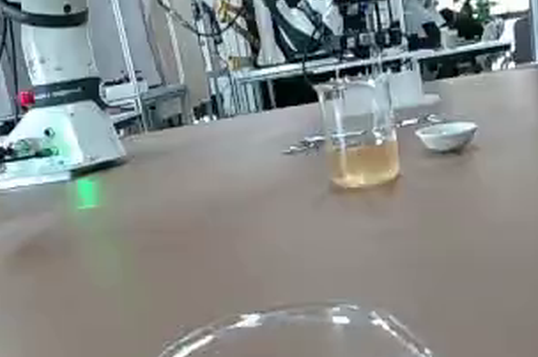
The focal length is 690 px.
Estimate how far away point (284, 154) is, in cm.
98.1
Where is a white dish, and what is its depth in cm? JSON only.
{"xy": [448, 136], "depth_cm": 74.9}
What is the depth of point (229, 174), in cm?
88.6
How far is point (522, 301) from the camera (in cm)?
34.2
